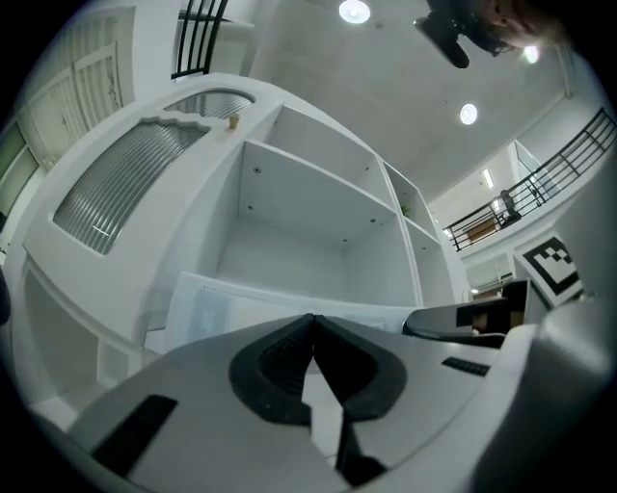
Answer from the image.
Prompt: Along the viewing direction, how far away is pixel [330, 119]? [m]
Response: 1.274

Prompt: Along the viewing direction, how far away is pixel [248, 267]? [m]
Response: 0.362

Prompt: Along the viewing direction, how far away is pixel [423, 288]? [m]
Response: 0.457

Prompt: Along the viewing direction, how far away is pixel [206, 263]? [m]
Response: 0.232

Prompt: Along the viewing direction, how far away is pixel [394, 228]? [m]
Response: 0.341

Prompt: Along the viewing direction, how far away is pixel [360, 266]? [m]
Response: 0.431

